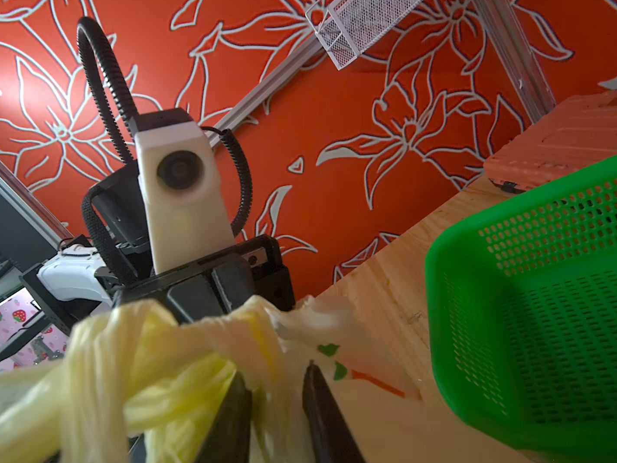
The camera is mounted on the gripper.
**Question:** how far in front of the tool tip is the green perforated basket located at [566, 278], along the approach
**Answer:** around 0.221 m

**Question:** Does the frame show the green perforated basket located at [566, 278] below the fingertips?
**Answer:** no

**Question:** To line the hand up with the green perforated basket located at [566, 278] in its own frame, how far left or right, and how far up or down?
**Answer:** right by 0.342 m, down by 0.129 m

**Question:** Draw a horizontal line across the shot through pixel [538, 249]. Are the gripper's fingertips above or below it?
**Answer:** below

